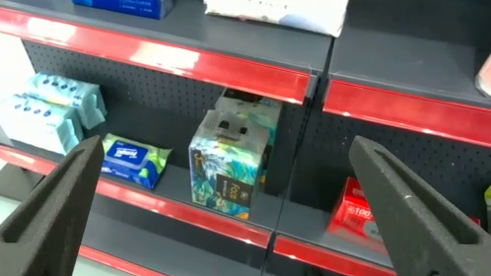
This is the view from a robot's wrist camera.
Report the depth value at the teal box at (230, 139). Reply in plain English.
The depth of the teal box at (230, 139) is 0.605 meters.
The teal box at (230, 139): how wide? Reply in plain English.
The physical width of the teal box at (230, 139) comes out to 0.133 meters.
